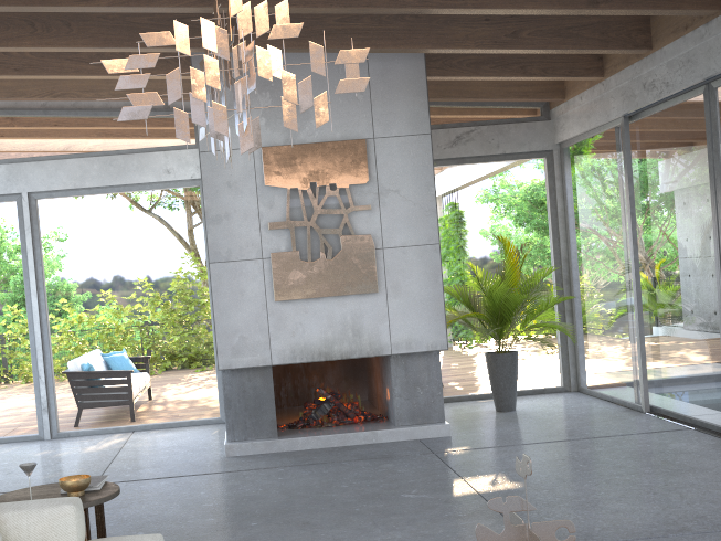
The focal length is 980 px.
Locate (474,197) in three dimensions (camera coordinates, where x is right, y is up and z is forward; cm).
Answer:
(125, 81, 1098)

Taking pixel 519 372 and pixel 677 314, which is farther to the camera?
pixel 519 372

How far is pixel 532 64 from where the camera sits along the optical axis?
9.34 metres

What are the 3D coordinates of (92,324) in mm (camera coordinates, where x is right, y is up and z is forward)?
(-2918, -580, 10460)

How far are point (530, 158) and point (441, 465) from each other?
4622 millimetres

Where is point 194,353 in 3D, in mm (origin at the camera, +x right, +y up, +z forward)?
(-1812, -912, 10589)

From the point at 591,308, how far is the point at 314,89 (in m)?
3.89

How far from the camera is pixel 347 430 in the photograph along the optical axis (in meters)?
8.81

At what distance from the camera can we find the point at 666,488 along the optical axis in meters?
6.28

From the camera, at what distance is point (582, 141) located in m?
10.3

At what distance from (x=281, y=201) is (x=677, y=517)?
4355 mm

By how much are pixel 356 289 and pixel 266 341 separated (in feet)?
2.98

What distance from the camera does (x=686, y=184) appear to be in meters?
8.28

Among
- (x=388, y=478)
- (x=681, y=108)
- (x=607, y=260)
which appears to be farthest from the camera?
(x=607, y=260)

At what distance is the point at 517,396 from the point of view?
430 inches

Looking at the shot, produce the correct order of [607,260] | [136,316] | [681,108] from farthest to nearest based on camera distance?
1. [136,316]
2. [607,260]
3. [681,108]

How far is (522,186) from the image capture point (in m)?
11.0

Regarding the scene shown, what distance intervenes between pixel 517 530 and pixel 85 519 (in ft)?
8.56

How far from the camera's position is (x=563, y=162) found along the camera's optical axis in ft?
35.9

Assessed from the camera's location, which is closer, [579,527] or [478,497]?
[579,527]

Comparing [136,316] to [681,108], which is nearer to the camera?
[681,108]

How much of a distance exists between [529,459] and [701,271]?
5.37 m

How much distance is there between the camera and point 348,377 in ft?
35.2
